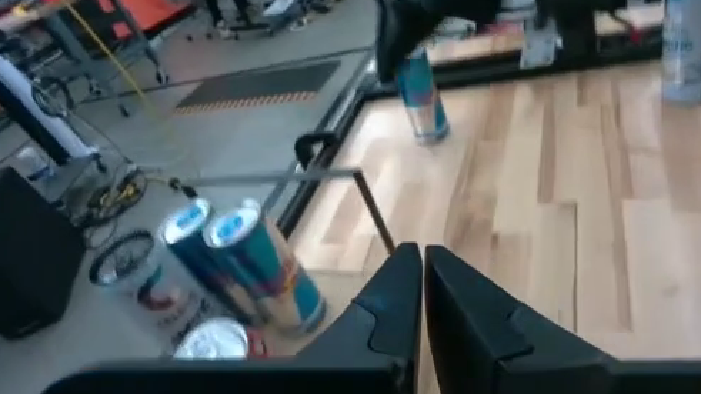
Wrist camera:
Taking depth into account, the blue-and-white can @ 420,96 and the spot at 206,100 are 10.8 ft apart.
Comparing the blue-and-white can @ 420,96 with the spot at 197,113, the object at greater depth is the spot at 197,113.
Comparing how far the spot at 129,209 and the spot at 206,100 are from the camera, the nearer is the spot at 129,209.
